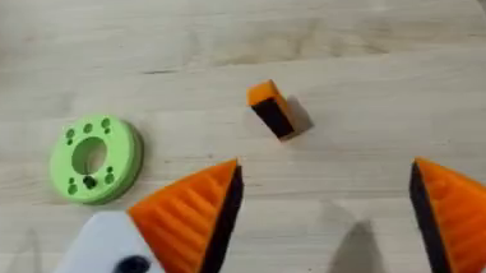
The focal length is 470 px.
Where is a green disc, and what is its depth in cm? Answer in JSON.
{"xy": [93, 177], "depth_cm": 43.5}
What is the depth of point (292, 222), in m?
0.404
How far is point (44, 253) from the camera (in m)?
0.443
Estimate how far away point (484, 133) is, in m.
0.394
